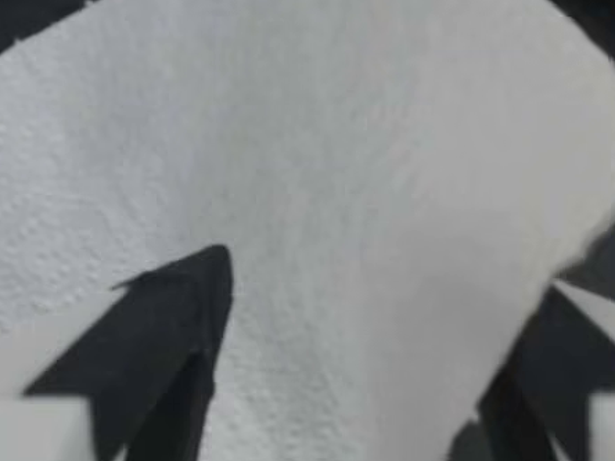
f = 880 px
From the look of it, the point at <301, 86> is 20.6 cm from the camera.
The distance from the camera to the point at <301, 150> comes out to 20.3 cm.
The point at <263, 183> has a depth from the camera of 20.0 cm.
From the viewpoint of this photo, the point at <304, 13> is 21.0 cm away.
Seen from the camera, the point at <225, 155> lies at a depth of 20.2 cm.
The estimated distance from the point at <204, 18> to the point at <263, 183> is 4.4 cm.
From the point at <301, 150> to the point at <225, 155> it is 1.7 cm.
